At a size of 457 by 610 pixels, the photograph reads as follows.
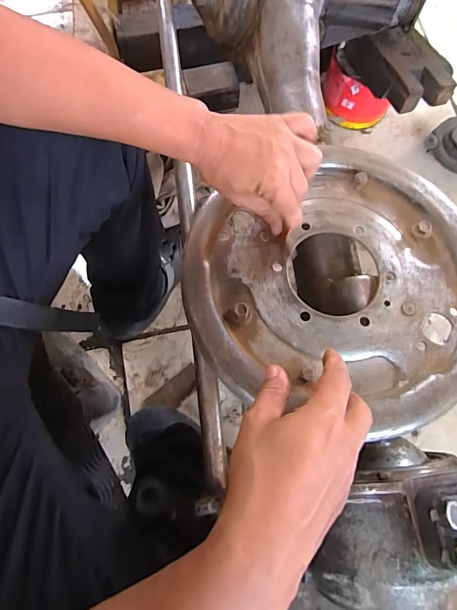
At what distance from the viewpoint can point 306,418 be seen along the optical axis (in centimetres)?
26.0

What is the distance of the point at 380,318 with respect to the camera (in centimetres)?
38.6

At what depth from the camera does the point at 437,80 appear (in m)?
0.585

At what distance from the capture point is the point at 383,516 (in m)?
0.353

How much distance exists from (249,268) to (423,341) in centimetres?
17.9

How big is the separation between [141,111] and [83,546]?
326 millimetres

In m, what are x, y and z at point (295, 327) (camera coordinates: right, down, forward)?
(0.064, 0.017, 0.384)

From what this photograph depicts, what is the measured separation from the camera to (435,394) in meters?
0.358

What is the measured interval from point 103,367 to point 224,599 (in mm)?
563

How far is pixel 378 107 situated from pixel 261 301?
0.587 m

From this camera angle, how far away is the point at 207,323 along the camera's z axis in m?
0.373

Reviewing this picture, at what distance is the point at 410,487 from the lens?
0.343 meters

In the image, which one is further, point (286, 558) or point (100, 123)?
point (100, 123)

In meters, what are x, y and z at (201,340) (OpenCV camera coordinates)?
(-0.026, 0.029, 0.373)

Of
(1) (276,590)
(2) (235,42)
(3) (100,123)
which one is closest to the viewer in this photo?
(1) (276,590)

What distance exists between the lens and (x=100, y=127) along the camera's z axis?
291mm

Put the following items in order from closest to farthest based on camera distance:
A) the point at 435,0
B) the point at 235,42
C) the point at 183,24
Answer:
1. the point at 235,42
2. the point at 183,24
3. the point at 435,0

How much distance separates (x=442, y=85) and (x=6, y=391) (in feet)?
2.373

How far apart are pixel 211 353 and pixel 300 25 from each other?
1.360 feet

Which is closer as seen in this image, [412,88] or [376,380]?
[376,380]

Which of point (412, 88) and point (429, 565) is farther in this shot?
point (412, 88)

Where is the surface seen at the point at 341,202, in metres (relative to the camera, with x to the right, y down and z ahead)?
(0.125, -0.118, 0.421)

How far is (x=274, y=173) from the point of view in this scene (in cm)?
31.9
